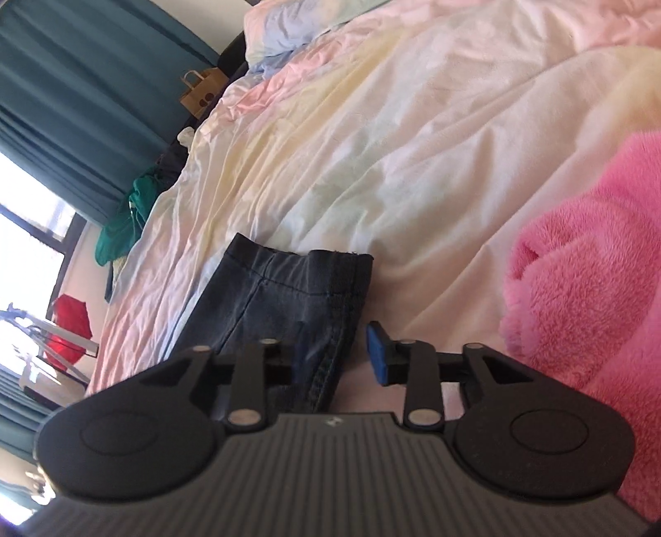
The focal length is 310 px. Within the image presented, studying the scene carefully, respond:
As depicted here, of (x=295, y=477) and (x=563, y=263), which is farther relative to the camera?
(x=563, y=263)

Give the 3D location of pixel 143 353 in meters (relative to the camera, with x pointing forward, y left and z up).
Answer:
(0.422, 0.320, -0.163)

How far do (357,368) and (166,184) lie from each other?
53.66 inches

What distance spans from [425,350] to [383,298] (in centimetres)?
8.7

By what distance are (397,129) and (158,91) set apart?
6.059 ft

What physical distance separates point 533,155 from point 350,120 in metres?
0.197

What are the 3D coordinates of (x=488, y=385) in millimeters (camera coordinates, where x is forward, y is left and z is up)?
(64, -37, -32)

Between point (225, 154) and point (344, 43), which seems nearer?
point (344, 43)

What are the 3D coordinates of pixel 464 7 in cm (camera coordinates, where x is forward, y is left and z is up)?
(23.8, -14.3, 27.7)

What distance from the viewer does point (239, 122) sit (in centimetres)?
59.8

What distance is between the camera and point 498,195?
0.508 ft

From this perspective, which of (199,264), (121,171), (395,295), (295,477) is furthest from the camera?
(121,171)

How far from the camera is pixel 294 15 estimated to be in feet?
1.970

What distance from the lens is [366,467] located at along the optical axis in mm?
47

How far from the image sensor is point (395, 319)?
6.63 inches

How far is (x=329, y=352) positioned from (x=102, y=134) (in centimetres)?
185.2

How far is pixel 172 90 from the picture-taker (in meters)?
1.483

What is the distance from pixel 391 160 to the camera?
23.4cm

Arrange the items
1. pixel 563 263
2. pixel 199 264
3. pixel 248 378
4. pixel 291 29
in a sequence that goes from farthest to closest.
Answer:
pixel 291 29 → pixel 199 264 → pixel 563 263 → pixel 248 378

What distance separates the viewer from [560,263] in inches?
3.58

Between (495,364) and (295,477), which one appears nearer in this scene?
(295,477)

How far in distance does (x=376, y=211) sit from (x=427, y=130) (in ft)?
0.257

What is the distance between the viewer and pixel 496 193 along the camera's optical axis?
15.6cm
